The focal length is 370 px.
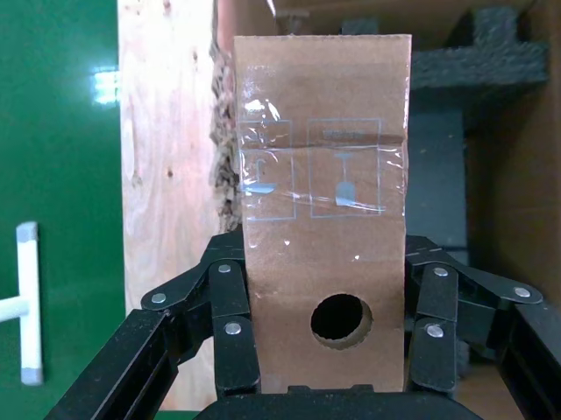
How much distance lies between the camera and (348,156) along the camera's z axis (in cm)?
11.5

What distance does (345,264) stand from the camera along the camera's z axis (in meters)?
0.123

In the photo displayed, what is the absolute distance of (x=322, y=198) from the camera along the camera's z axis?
0.118 m

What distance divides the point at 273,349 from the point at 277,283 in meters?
0.024

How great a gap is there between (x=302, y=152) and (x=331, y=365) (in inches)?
2.91

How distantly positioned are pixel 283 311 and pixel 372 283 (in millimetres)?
31

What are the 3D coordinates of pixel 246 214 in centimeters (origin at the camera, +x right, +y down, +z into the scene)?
(-1.1, 0.2, 11.9)

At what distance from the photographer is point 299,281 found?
12.4 cm

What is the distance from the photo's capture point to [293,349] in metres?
0.129

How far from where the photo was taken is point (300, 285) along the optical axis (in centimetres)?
12.4

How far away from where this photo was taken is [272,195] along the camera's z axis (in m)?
0.118

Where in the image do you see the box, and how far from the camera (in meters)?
(320, 218), 0.120 meters

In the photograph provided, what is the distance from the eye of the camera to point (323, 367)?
0.130 m

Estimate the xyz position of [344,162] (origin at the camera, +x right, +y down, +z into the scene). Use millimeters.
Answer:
(20, -15, 116)
